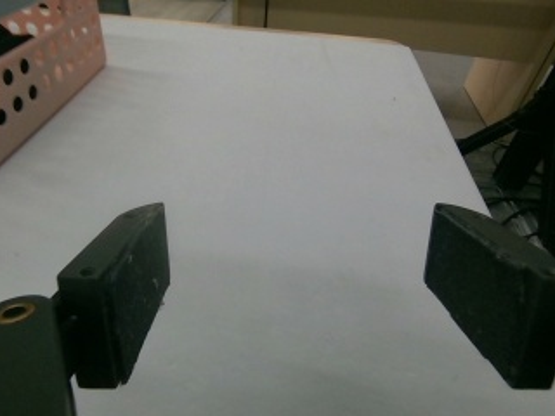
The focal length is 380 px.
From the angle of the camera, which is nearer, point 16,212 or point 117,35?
point 16,212

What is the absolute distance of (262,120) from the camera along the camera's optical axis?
254 mm

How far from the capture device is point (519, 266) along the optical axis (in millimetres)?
70

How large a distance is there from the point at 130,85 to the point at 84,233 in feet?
0.512

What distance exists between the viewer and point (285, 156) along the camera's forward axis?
224mm

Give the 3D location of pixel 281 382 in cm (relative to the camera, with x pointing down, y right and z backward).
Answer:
(5.8, 0.1, -12.6)

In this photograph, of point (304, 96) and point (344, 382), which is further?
point (304, 96)

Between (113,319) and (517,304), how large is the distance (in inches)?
2.91

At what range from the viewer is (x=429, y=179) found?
216 millimetres

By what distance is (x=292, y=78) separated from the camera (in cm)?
30.7

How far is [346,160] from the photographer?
22.4 cm

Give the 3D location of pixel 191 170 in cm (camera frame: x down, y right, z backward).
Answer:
(-2.1, -4.8, -20.8)

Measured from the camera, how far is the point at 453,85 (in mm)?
1968

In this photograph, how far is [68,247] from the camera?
0.161m

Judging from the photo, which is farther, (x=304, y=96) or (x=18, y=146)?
(x=304, y=96)

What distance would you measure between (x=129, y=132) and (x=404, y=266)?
17.9 cm

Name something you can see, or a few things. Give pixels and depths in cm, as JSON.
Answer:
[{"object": "white table cover", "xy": [283, 141], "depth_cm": 23.7}]

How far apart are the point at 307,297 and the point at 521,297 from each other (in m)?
0.091
